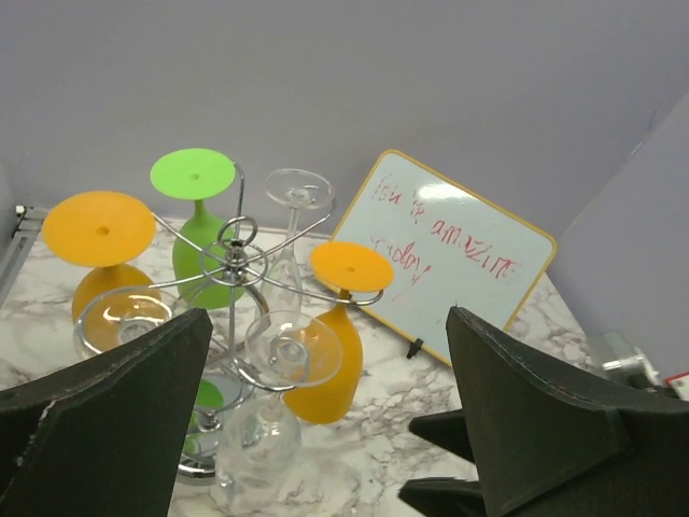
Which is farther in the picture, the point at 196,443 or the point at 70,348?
the point at 70,348

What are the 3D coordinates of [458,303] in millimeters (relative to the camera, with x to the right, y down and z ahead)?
(192, 69, 738)

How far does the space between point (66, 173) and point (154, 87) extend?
0.24 meters

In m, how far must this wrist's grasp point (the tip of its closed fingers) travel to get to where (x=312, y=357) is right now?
0.16

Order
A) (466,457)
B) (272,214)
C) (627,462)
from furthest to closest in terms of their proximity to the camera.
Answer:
(272,214)
(466,457)
(627,462)

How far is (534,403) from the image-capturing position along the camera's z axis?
8.1cm

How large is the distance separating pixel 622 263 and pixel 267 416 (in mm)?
893

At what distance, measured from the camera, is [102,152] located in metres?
0.70

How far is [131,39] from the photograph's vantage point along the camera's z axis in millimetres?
585

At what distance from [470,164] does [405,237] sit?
235mm

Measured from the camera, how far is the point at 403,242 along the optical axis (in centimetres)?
76.1

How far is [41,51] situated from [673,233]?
112.4 cm

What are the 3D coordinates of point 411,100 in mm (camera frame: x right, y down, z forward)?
(110, -282, 728)

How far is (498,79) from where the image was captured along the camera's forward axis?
0.73 meters

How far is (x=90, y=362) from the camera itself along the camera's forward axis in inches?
3.73

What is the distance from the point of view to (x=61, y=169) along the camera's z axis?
0.71 meters

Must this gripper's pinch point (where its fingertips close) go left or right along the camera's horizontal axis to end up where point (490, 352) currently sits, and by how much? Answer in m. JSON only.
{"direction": "right", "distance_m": 0.042}

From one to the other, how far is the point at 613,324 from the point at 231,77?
3.046 feet

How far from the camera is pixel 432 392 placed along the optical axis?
0.72m

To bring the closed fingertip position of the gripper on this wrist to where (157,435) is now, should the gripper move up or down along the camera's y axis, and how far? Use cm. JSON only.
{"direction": "down", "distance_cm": 2.5}

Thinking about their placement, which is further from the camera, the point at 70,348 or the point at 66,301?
the point at 66,301

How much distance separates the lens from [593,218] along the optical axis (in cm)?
100.2

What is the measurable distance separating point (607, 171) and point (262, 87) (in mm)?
779

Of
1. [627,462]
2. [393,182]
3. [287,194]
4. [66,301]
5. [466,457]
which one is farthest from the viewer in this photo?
[393,182]

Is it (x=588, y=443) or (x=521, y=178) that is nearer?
(x=588, y=443)

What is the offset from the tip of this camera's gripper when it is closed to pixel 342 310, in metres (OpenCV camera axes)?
(0.002, 0.025, 0.248)

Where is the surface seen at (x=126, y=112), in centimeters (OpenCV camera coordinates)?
(-35.0, -23.9, 66.0)
